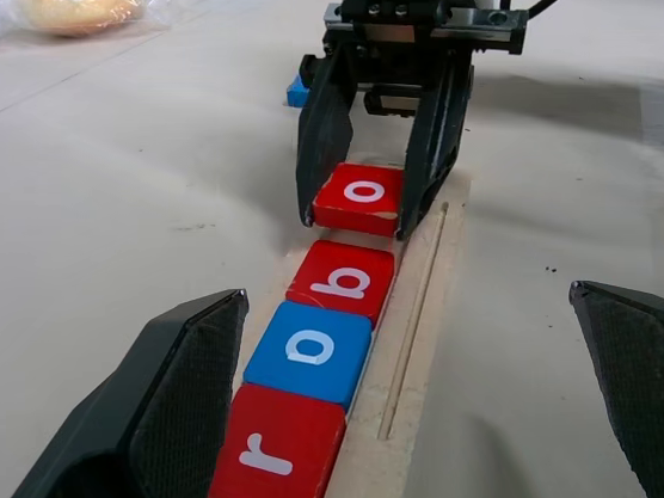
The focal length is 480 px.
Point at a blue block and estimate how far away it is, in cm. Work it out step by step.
Pixel: (312, 350)
Opposite edges: (263, 337), (361, 365)
Apparent size = sqrt((361 - 263)**2 + (365 - 337)**2) = 102 px
Actual size ~ 2.8 cm
Distance from the camera = focal length * actual size / apparent size = 480 * 2.8 / 102 = 13.2 cm
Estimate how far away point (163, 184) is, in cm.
19.9
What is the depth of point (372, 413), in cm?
11.6
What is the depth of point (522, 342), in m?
0.137
